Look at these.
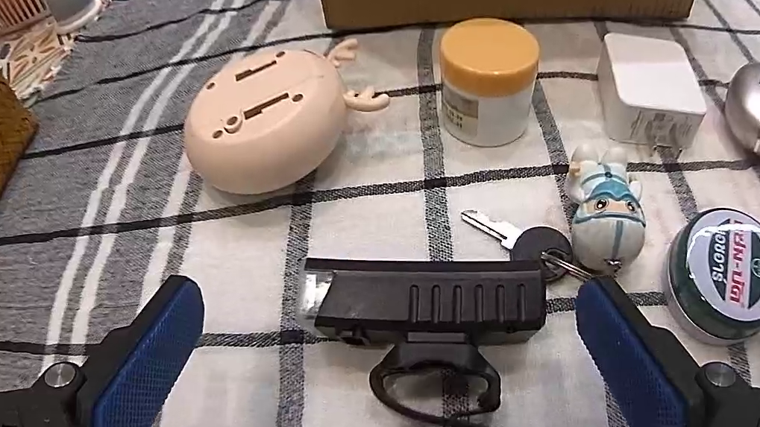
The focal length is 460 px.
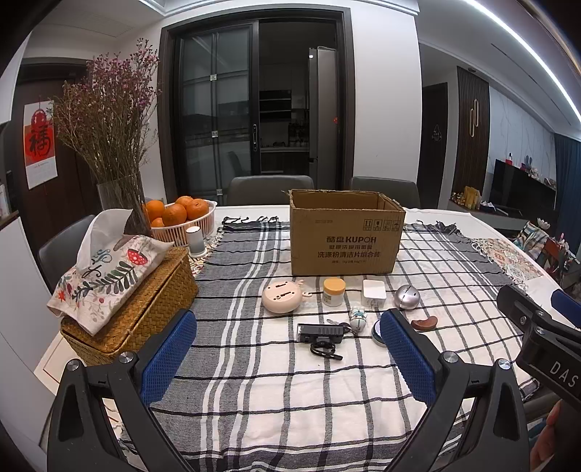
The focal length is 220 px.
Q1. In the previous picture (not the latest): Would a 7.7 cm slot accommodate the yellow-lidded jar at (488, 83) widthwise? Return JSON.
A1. {"result": true}

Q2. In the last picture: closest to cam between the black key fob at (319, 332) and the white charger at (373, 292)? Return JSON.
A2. {"result": "black key fob"}

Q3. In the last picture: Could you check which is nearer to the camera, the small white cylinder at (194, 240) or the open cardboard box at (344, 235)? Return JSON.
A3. {"result": "open cardboard box"}

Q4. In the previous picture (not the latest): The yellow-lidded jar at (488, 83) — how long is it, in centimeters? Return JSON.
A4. {"result_cm": 5.3}

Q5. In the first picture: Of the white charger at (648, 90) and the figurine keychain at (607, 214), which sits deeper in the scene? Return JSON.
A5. {"result": "white charger"}

